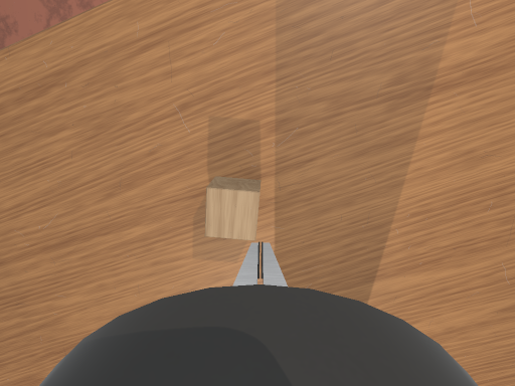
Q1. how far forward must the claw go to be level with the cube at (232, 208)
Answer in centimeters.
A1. 9.0cm.

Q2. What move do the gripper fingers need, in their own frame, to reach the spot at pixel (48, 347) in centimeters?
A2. Left: 24.5cm, down: 19.7cm, forward: 13.8cm.

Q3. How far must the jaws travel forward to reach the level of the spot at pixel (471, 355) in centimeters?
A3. 13.2cm.

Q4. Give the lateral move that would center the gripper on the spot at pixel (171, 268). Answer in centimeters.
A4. Left: 9.3cm.

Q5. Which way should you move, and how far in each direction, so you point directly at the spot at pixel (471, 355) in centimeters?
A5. Right: 23.4cm, down: 19.5cm.

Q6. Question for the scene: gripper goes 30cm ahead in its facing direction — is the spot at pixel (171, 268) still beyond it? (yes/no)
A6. No.

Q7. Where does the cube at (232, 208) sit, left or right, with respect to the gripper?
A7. Left.

